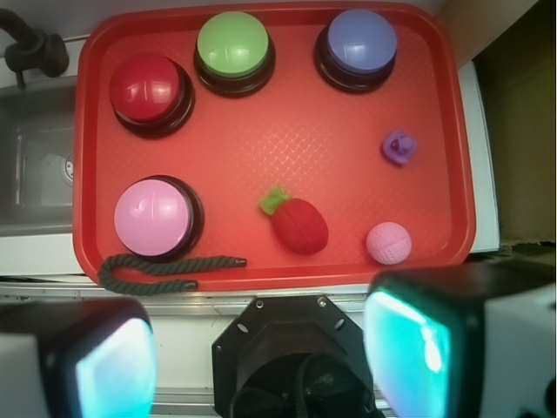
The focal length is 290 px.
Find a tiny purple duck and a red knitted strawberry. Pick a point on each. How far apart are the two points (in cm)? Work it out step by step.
Tiny purple duck: at (399, 146), depth ~ 28.1 cm
Red knitted strawberry: at (298, 224), depth ~ 26.1 cm
Difference in the image plane ~ 12.8 cm
Depth difference = 28.1 - 26.1 = 2.0 cm
Distance = sqrt(difference in the image plane**2 + depth difference**2) = sqrt(12.8**2 + 2.0**2) = 13.0 cm
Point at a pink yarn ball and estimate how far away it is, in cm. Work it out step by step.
Location: (387, 242)
Edges: (369, 253), (408, 233)
Size in pixels = sqrt((408 - 369)**2 + (253 - 233)**2) = 44 px
Real size ~ 4.0 cm
Distance = focal length * real size / size in pixels = 290 * 4.0 / 44 = 26.4 cm
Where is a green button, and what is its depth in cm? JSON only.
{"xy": [231, 46], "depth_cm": 27.5}
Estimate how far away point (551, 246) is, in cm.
26.1
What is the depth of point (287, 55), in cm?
31.2
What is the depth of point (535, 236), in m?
0.272
